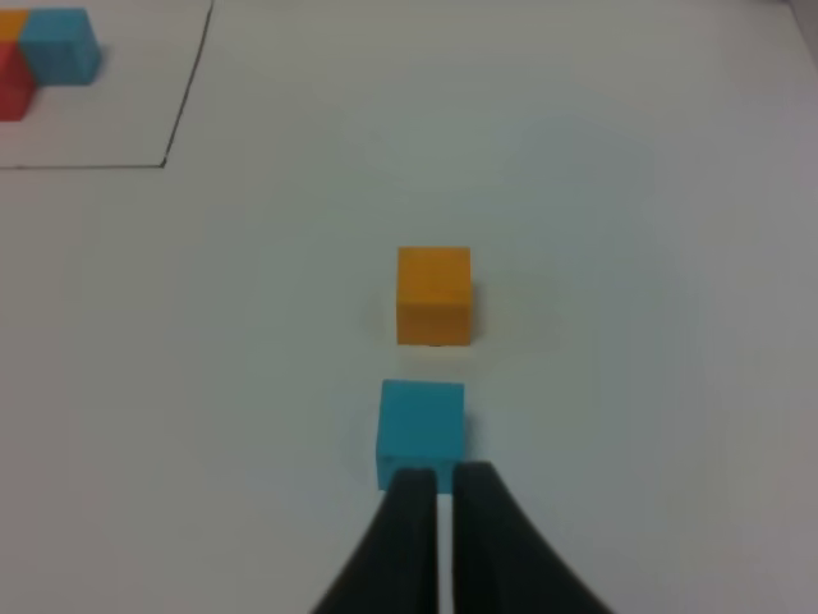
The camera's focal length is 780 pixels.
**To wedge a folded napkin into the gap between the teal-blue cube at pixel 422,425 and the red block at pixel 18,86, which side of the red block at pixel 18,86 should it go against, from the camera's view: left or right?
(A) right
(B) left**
A

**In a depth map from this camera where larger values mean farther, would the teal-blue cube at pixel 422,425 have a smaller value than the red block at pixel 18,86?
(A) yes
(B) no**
A

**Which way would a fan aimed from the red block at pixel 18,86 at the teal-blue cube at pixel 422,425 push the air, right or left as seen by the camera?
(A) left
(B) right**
B

